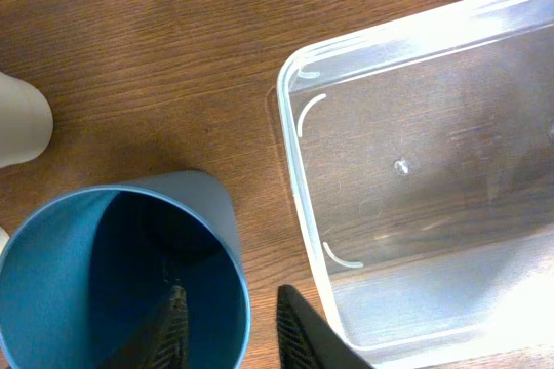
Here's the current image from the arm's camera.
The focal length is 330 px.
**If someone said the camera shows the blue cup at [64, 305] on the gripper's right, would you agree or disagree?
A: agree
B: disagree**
B

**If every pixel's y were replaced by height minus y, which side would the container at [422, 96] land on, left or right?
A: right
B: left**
A

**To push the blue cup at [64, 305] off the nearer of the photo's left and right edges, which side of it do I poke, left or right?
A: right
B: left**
A

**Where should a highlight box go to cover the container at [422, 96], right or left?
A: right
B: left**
A

